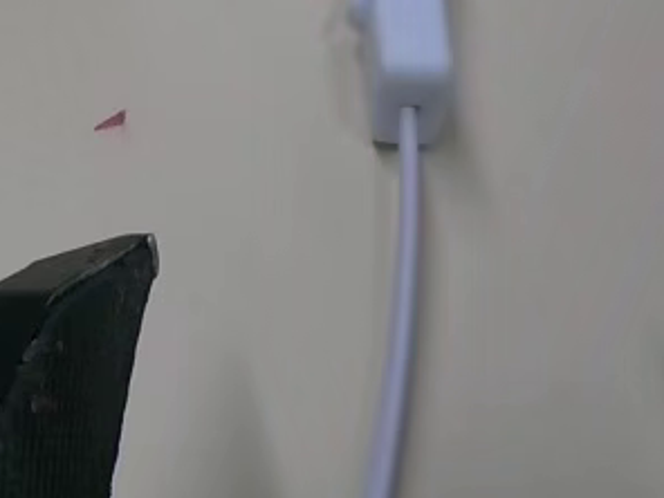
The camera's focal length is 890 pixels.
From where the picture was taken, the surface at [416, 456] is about 0.153m away.
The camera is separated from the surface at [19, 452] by 0.068m.
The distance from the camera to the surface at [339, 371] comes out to 0.159m.
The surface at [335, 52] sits 0.191m from the camera.
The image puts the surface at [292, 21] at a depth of 0.194m.
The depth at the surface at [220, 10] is 0.194m.
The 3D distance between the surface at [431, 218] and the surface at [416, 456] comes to 0.047m.
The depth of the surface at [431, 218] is 0.174m.
